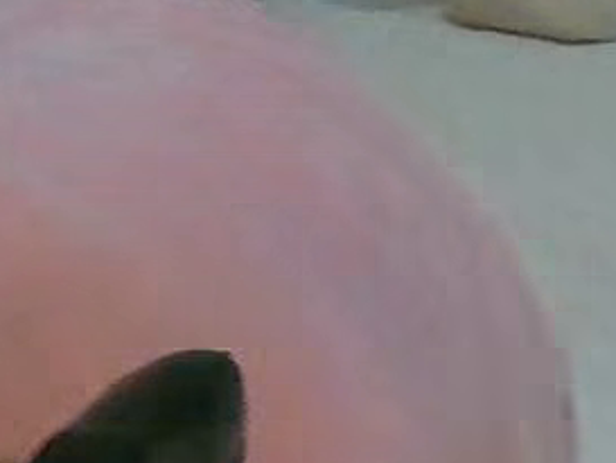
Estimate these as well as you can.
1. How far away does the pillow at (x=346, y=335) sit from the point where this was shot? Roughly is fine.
Close to 0.17 m.
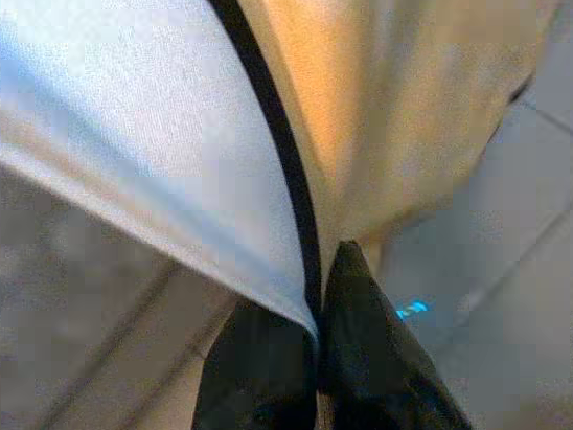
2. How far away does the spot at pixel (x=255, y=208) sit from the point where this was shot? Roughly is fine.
Close to 0.06 m.
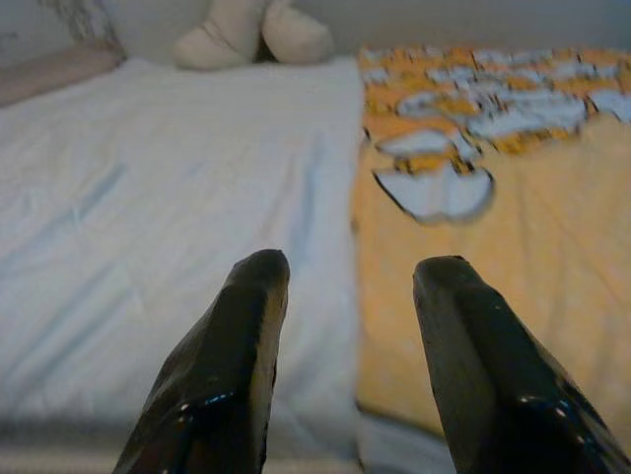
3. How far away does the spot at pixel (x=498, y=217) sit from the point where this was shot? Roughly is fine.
Close to 0.39 m.
